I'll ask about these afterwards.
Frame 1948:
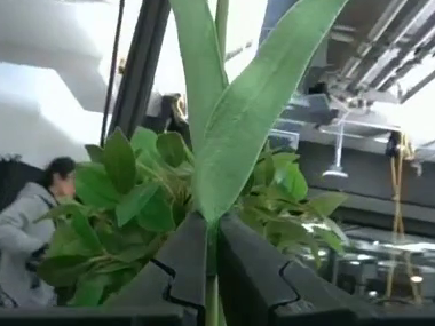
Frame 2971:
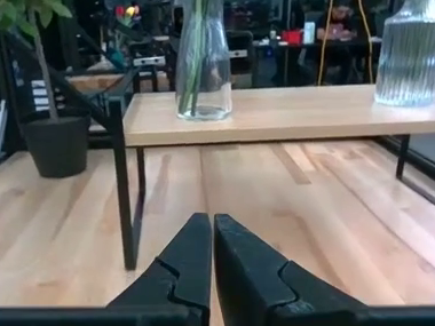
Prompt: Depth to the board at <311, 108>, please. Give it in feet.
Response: 1.4

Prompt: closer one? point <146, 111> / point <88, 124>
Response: point <146, 111>

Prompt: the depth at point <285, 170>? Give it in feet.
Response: 2.1

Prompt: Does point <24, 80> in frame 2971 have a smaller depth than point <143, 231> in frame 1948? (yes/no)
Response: no

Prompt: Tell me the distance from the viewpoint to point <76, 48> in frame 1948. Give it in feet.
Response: 11.7

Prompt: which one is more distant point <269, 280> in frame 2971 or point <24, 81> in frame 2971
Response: point <24, 81> in frame 2971

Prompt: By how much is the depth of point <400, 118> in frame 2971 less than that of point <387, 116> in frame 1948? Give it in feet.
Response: 11.0

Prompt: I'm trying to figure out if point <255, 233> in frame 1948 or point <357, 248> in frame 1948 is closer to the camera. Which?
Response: point <255, 233> in frame 1948

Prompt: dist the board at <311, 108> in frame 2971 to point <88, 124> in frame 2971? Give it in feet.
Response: 1.2

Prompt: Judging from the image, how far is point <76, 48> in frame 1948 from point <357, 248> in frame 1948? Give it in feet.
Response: 12.3

